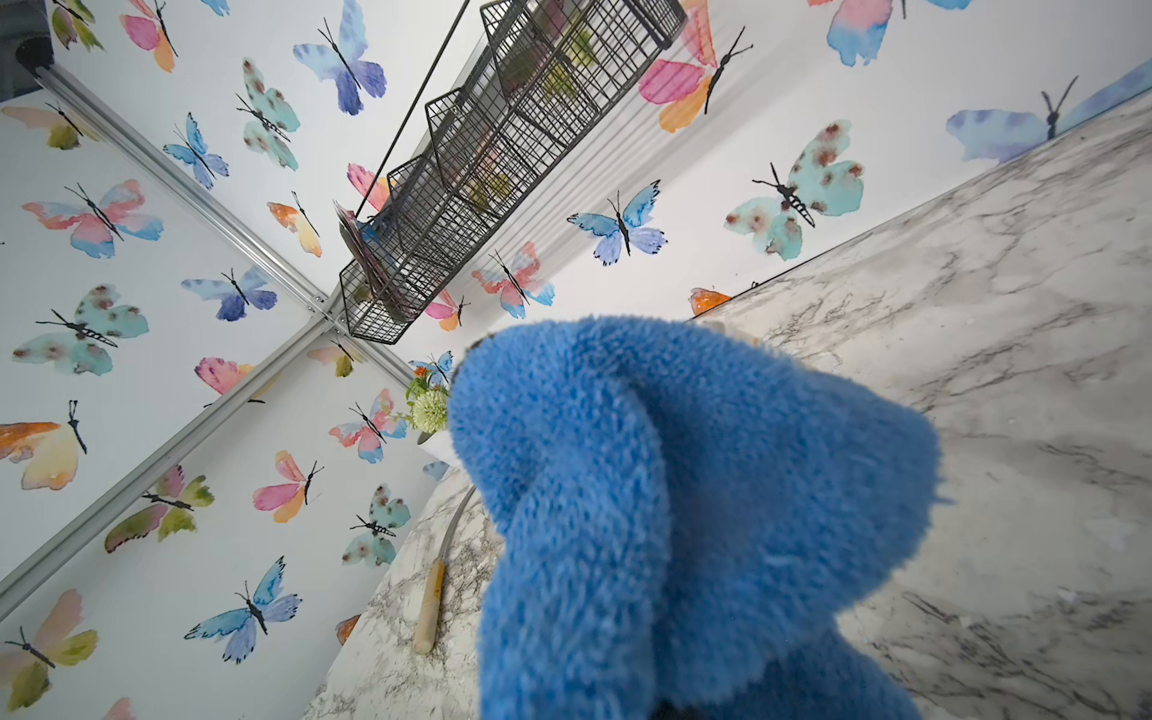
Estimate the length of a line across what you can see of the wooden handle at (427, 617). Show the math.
True span ≈ 11.9 cm
Endpoints: (422, 654), (436, 559)
Span in the image = √((436 − 422)² + (654 − 559)²) = 96 px
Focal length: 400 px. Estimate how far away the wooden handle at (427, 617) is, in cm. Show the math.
Depth = focal length × true span / span in the image = 400 × 11.9 / 96 = 49.6 cm
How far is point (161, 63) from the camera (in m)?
0.621
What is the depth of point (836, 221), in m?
0.458
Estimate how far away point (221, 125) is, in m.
0.663
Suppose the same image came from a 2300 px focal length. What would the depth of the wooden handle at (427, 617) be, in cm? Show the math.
Depth = focal length × true span / span in the image = 2300 × 11.9 / 96 = 285.1 cm
